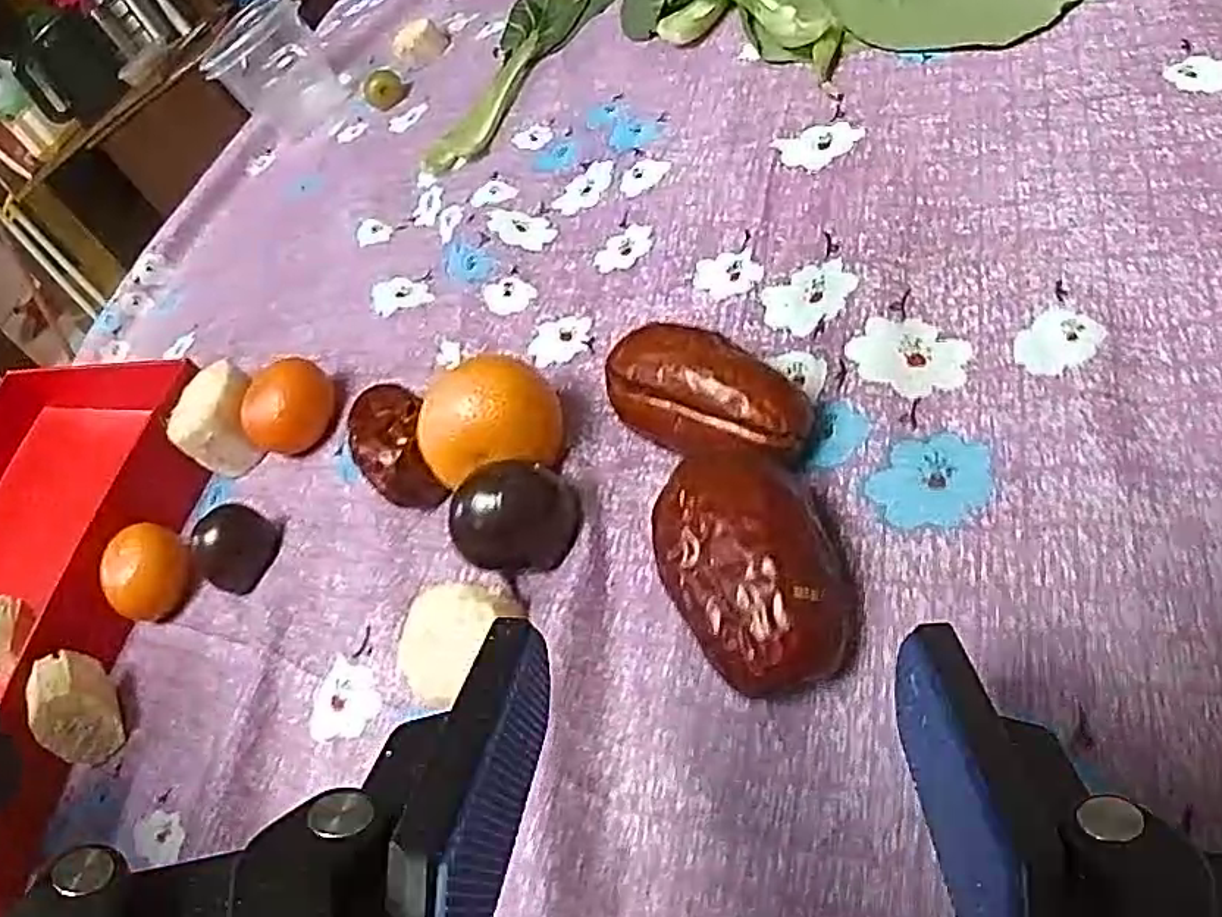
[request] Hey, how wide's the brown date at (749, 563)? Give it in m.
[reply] 0.030
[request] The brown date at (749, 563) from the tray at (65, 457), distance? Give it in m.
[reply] 0.401
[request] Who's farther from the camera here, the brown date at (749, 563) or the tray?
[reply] tray
